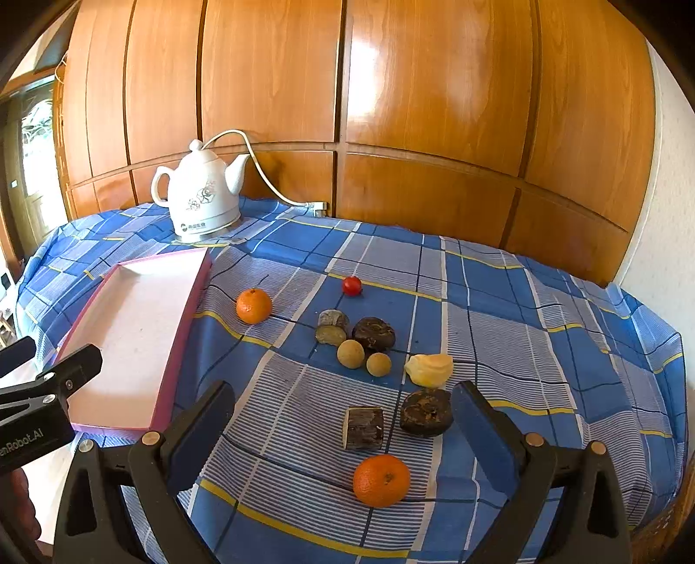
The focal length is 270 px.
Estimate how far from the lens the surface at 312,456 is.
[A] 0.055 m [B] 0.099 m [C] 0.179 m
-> C
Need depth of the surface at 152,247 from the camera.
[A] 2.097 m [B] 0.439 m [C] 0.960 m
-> B
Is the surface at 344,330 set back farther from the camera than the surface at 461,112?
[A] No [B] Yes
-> A
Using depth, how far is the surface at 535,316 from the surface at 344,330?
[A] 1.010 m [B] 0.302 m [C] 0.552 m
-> B
